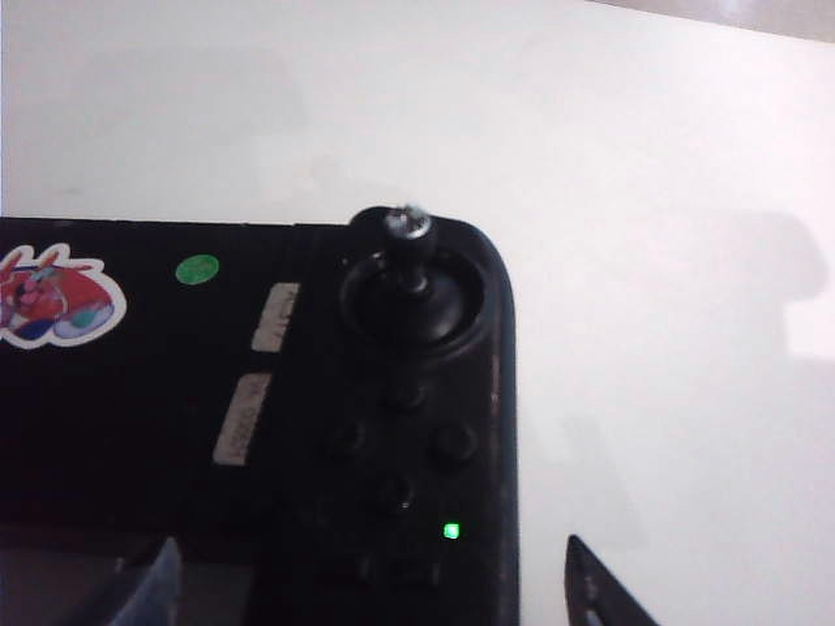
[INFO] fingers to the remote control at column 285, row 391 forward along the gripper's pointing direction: 2.3 centimeters
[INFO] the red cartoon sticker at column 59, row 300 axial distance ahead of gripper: 5.1 centimeters
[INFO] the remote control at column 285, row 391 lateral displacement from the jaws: Left 1.7 centimeters
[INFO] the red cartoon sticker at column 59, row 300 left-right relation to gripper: Left
